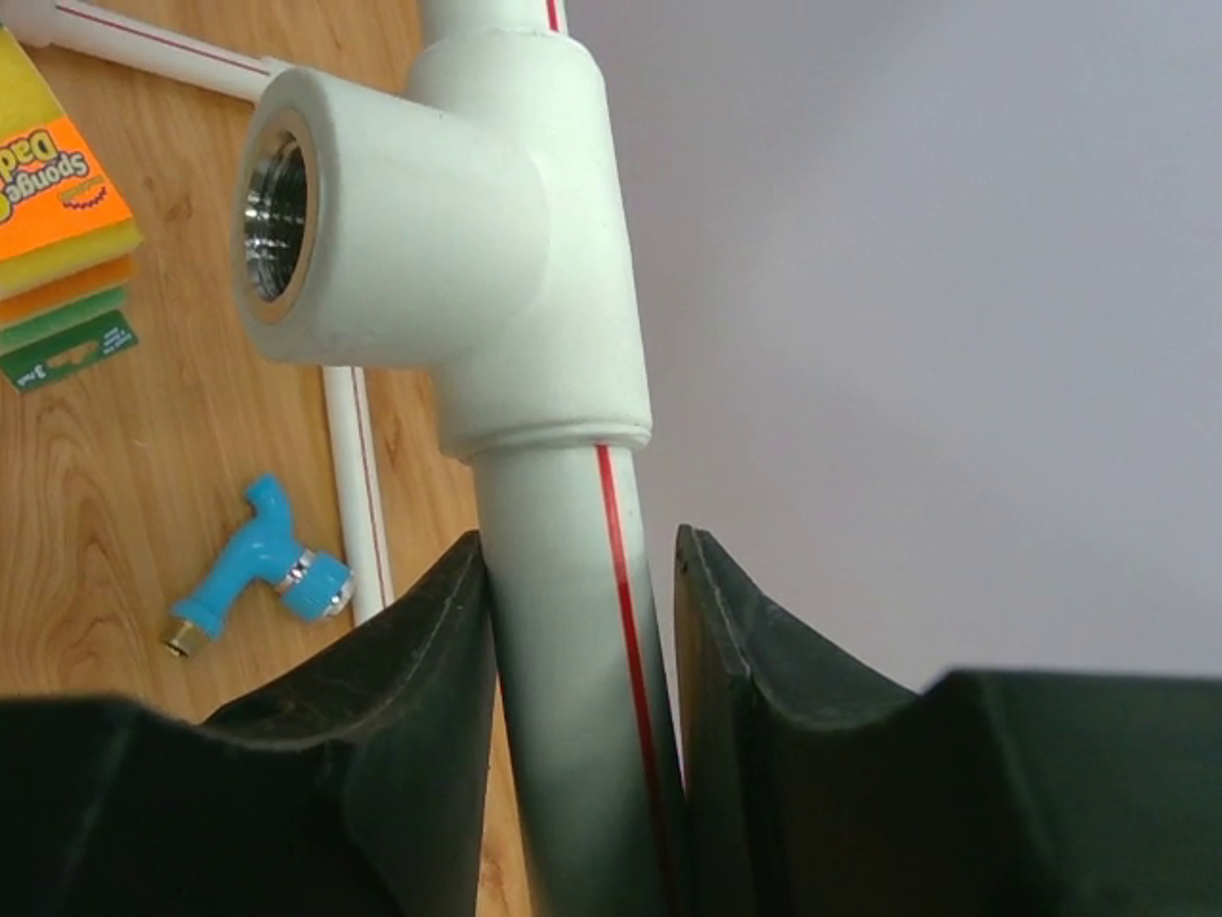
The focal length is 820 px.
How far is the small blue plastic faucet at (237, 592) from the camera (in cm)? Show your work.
Physical size ≈ 8.6 cm
Edge pixels: (168, 647), (300, 543)
Size in the image = √((300 − 168)² + (647 − 543)²) = 168 px
Distance = focal length × physical size ÷ size in the image = 820 × 8.6 ÷ 168 = 42.0 cm
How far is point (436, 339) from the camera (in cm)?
10.9
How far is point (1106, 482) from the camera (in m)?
0.439
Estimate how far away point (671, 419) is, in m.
0.617
